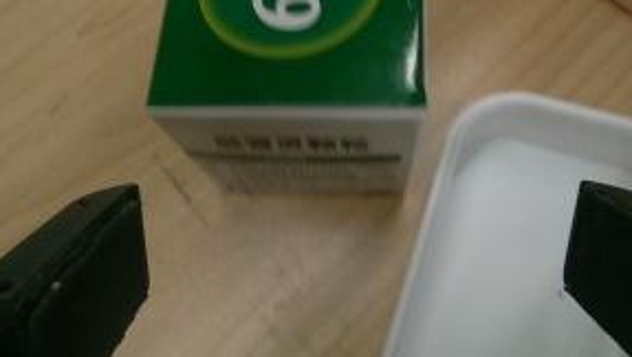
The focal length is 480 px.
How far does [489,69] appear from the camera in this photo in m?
0.207

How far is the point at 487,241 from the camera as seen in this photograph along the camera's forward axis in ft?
0.607

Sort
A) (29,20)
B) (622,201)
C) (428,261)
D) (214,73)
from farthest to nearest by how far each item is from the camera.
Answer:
(29,20) → (428,261) → (214,73) → (622,201)

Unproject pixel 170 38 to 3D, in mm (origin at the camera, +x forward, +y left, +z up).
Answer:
(135, 41, 40)

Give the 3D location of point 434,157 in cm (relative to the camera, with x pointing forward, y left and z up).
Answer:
(19.7, -4.9, 0.9)

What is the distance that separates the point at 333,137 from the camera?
0.453ft

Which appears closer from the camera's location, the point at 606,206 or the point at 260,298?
the point at 606,206

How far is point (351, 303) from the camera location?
0.182 metres

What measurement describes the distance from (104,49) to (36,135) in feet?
0.171

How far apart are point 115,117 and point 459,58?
0.157m

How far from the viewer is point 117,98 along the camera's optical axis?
22.1 centimetres

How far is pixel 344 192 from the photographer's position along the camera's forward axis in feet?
0.626

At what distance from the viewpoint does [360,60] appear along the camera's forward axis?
0.127 meters

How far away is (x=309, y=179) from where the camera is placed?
17.6cm

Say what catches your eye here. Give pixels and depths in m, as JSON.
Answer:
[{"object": "carton", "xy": [291, 34], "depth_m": 0.131}]

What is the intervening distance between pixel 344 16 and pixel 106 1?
0.538ft

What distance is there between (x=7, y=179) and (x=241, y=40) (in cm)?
15.0

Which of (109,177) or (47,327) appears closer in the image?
(47,327)
